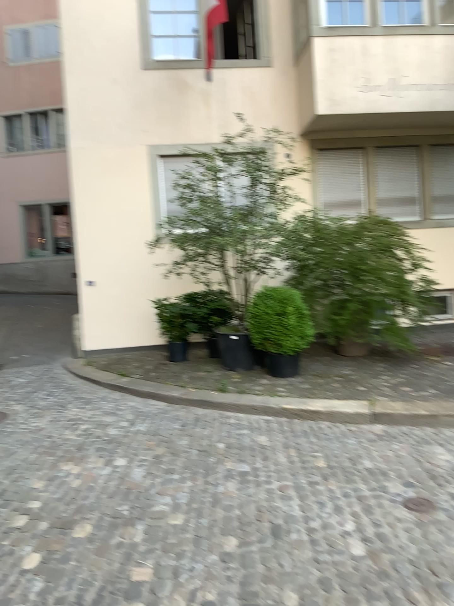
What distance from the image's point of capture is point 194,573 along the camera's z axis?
2412 millimetres

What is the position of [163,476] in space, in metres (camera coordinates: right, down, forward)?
(-0.45, 1.21, 3.52)

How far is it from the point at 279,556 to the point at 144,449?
1.78m

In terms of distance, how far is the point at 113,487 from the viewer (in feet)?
11.0

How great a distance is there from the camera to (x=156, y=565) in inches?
97.6

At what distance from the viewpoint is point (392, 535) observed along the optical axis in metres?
2.63

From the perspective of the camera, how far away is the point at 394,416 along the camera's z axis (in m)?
4.59

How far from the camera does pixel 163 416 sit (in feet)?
16.1

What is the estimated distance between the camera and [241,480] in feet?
11.1

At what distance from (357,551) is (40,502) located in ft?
6.48

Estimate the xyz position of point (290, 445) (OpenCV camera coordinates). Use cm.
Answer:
(50, 114, 401)

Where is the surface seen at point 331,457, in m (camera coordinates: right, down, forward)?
(0.76, 1.15, 3.73)

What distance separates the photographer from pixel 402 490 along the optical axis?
3.14m

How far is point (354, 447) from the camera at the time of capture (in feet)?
12.8
